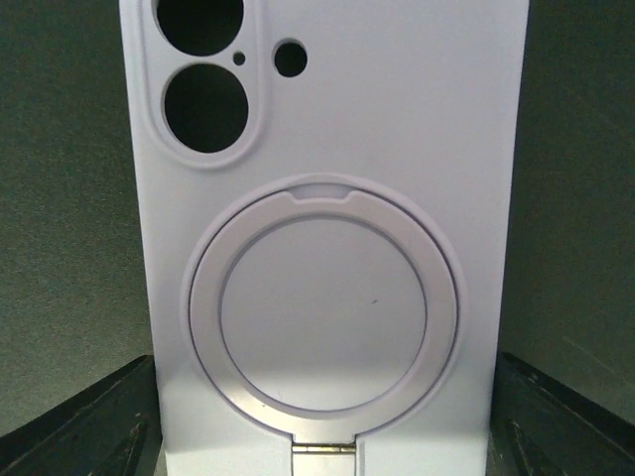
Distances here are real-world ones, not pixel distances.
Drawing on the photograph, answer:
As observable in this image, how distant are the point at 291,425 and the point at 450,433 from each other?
37 millimetres

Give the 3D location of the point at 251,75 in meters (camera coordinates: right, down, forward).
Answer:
(-0.012, -0.031, 0.074)

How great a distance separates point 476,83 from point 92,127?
0.082m

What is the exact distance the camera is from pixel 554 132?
8.5 centimetres

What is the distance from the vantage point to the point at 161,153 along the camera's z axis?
0.256 ft

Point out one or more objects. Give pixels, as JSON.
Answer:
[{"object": "round ring", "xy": [326, 297]}]

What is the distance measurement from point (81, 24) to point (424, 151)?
7.7 centimetres

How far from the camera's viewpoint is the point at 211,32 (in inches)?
3.10

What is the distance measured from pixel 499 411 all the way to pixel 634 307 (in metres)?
0.043

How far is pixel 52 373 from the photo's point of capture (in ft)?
0.328

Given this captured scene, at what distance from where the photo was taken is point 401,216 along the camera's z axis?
78mm

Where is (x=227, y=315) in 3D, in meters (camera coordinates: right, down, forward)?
(-0.019, 0.017, 0.085)

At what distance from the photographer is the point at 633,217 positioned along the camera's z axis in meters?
0.088

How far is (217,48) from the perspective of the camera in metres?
0.079

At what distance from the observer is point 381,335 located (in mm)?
84
